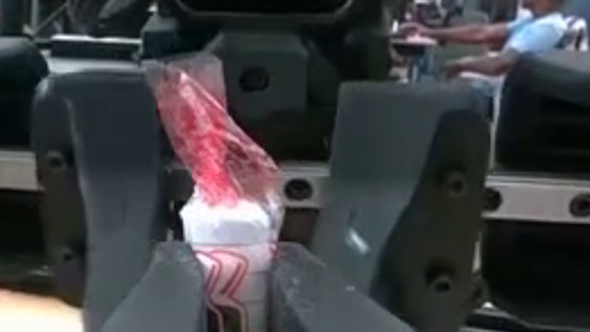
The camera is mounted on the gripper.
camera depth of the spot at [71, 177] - 6 in
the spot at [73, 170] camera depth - 6 in
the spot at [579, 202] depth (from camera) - 7 in
